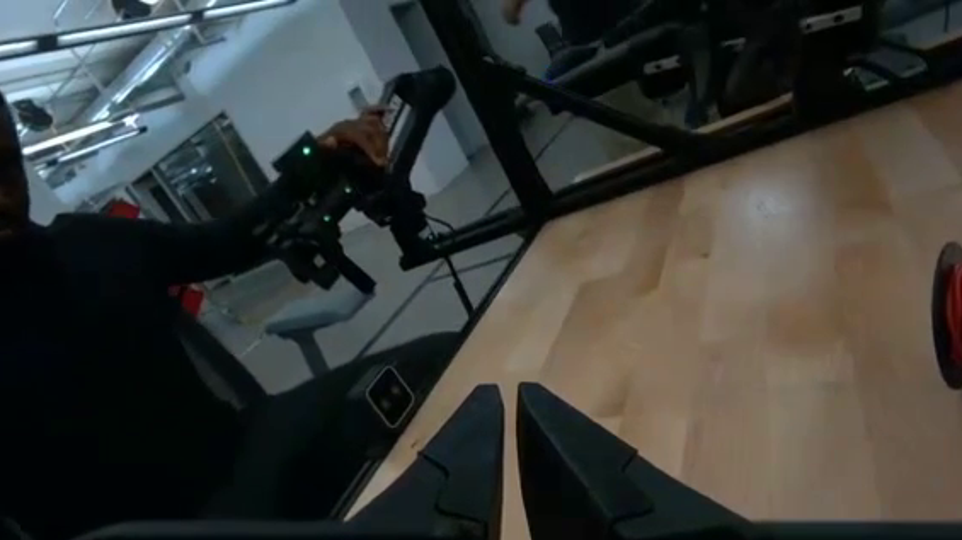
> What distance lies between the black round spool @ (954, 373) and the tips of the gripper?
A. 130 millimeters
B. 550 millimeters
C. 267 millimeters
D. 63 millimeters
C
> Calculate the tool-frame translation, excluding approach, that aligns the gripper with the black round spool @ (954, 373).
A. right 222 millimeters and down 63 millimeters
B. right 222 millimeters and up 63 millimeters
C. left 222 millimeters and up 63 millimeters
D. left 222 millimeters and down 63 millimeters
A
